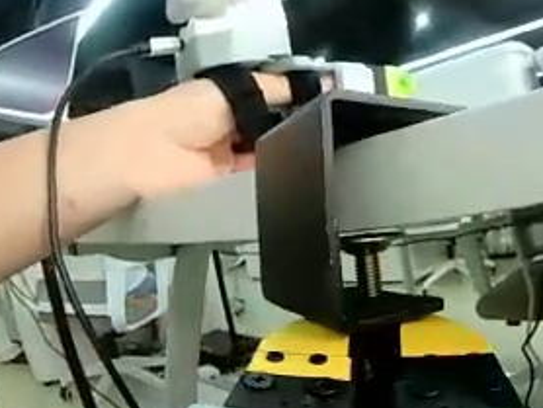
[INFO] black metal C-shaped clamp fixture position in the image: 323,198
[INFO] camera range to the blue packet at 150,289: no blue packet in this image
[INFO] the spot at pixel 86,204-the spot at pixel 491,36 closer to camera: the spot at pixel 86,204
